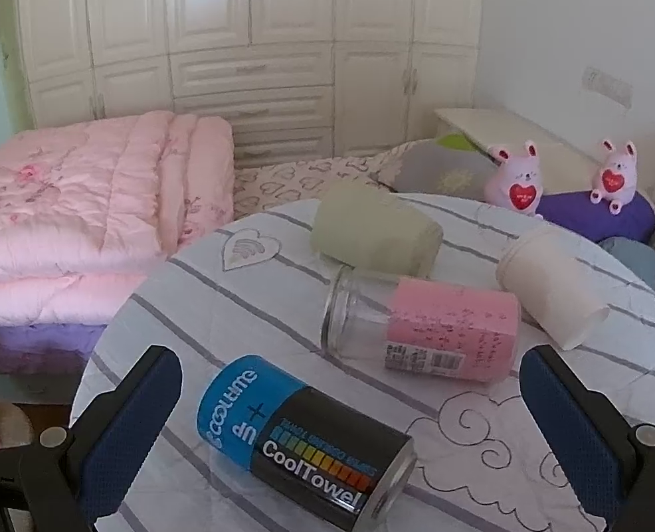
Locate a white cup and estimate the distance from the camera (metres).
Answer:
(551, 287), 0.295 metres

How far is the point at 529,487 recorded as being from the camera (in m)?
0.208

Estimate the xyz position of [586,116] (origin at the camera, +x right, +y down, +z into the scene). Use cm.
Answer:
(97.6, -54.6, 124.1)

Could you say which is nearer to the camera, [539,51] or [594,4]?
[594,4]

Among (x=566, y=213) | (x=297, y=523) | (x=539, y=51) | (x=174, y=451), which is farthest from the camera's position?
(x=539, y=51)

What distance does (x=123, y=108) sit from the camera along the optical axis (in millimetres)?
1732

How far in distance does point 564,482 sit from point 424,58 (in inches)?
81.86

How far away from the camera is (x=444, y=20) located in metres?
1.751

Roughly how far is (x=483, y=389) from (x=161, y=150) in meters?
1.159

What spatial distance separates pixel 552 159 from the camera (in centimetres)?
126.1

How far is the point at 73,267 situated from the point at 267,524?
0.730 meters

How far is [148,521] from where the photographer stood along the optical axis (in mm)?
193

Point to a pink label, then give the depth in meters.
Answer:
(423, 328), 0.259 meters

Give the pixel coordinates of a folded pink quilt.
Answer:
[58, 226]

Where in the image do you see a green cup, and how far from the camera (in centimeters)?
(376, 229), 35.3 centimeters

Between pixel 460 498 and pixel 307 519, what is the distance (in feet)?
0.299

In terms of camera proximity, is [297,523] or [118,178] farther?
[118,178]

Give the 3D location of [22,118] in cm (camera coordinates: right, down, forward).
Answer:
(-167.0, -74.5, 165.2)

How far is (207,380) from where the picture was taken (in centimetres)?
28.5

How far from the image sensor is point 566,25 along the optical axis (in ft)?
3.944

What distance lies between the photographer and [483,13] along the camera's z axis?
1.716 m
